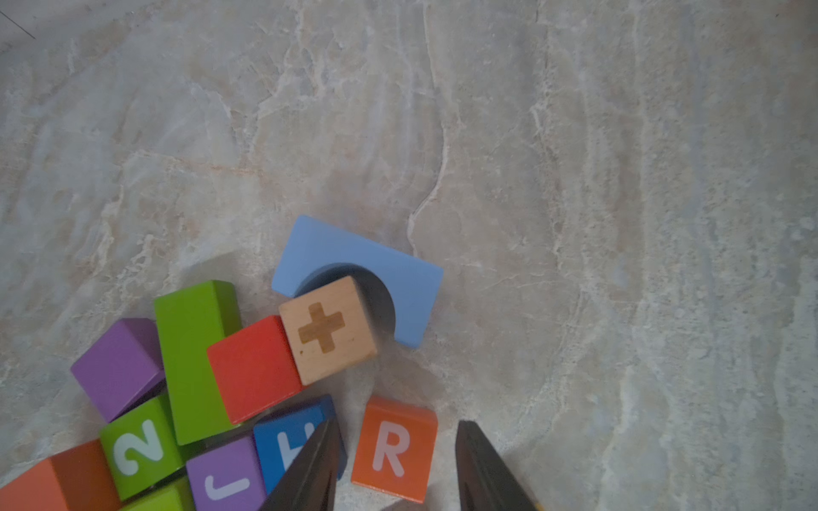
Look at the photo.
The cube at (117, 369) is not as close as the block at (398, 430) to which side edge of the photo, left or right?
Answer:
right
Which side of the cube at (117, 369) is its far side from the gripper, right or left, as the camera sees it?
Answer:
left
